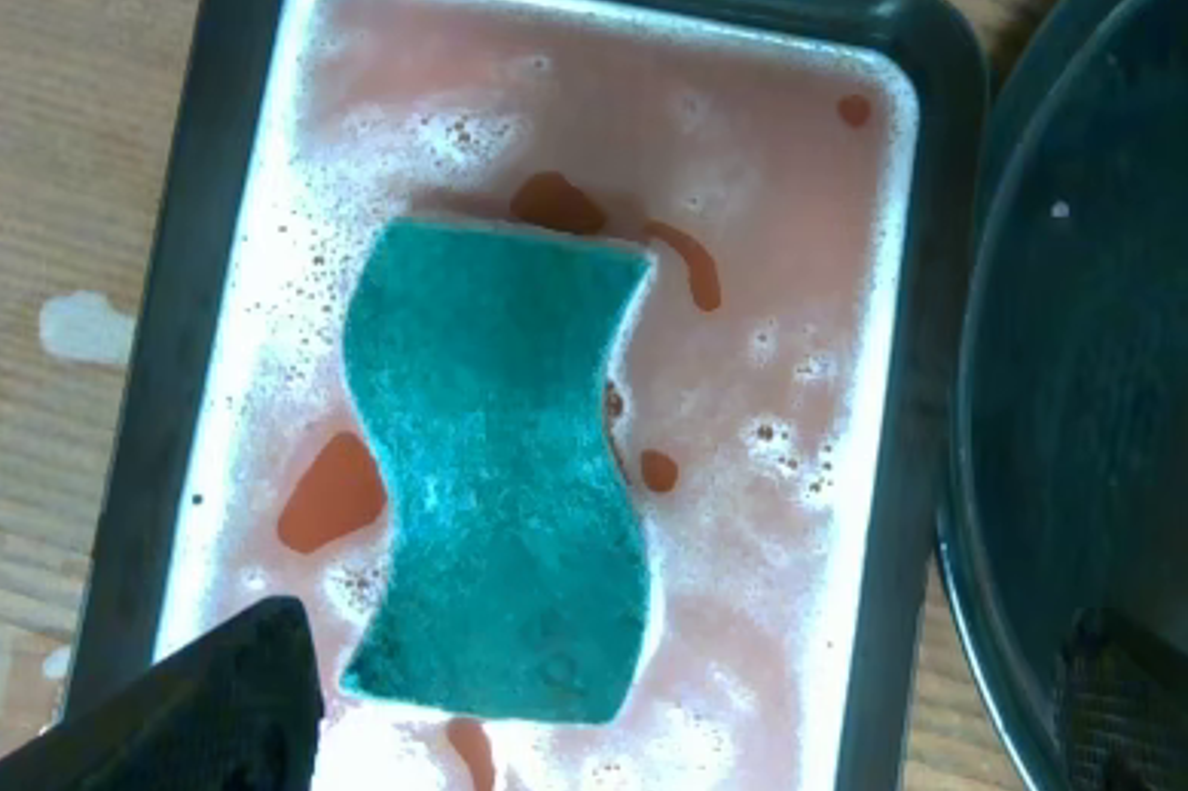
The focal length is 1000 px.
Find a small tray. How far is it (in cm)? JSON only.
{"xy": [230, 206], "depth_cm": 24.9}
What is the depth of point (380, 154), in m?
0.258
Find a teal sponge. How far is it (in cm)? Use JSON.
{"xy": [496, 471], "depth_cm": 23.3}
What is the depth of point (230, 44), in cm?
24.9
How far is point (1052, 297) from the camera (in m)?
0.280
